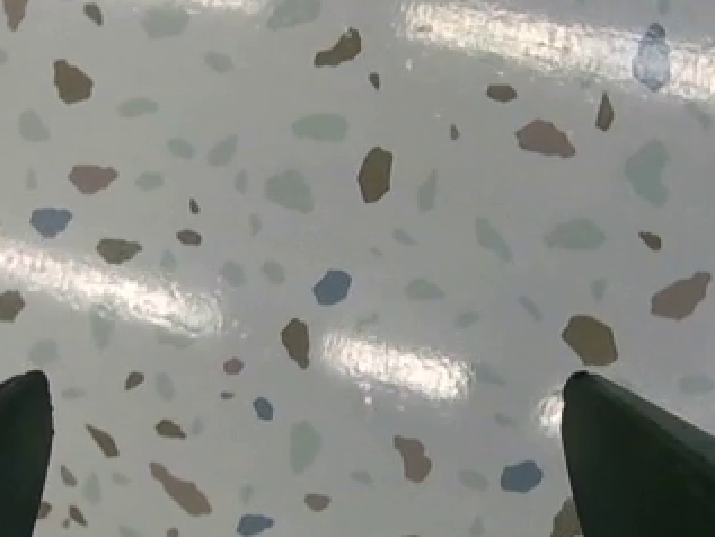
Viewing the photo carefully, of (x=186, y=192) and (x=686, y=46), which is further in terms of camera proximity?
(x=186, y=192)

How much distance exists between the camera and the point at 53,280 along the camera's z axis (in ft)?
1.188

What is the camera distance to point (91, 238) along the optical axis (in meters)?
0.356

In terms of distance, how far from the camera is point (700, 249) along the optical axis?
31.2cm

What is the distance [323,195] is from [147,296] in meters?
0.084

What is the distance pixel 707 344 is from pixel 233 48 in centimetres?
20.3

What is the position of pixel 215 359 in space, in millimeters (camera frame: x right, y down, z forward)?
(-57, 37, 353)

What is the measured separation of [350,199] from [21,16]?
153 mm

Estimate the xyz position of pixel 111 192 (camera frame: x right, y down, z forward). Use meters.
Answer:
(-0.099, -0.030, 0.352)

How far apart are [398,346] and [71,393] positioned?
5.55 inches

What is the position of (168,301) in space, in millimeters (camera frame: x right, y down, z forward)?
(-76, 13, 353)

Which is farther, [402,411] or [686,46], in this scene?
[402,411]

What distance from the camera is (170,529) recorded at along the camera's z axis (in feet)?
1.200

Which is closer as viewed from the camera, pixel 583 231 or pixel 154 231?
pixel 583 231

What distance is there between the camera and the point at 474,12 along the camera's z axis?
31.7 centimetres

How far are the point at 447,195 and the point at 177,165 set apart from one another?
0.347ft

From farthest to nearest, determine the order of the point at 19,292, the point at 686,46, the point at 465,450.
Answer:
the point at 19,292, the point at 465,450, the point at 686,46

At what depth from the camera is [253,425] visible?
0.353 m

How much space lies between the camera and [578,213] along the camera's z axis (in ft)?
1.045

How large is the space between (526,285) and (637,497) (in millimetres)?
210

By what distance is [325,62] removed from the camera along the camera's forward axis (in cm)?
32.9

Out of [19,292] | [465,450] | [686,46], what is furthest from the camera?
[19,292]

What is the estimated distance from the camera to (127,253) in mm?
354
